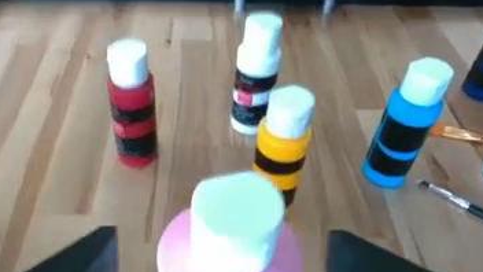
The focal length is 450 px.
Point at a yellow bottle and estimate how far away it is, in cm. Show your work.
Location: (286, 125)
Edge pixels: (256, 135), (306, 149)
Apparent span = √((306 − 256)² + (149 − 135)²) = 52 px
True span ≈ 3.2 cm
Distance = focal length × true span / apparent span = 450 × 3.2 / 52 = 27.7 cm
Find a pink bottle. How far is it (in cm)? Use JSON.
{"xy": [228, 252], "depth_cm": 11.8}
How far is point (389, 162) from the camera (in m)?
0.327
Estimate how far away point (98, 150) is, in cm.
37.6
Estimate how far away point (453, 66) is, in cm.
45.7
